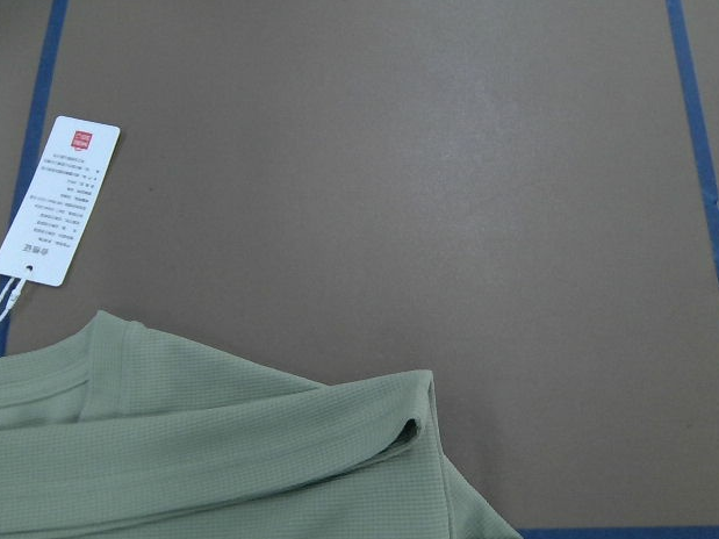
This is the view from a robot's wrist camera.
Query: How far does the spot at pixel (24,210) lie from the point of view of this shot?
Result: 30.8 cm
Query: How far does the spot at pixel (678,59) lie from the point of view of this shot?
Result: 33.5 cm
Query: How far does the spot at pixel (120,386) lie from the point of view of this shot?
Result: 27.9 cm
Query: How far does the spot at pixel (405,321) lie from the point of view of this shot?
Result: 29.0 cm
